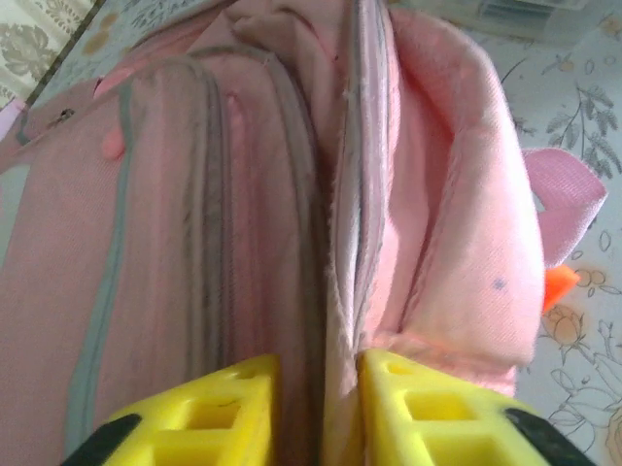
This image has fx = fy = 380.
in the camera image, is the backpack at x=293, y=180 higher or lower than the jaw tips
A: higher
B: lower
A
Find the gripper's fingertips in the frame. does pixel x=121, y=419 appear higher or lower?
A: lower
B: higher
A
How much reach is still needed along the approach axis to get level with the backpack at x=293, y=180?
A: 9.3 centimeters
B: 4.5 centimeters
B
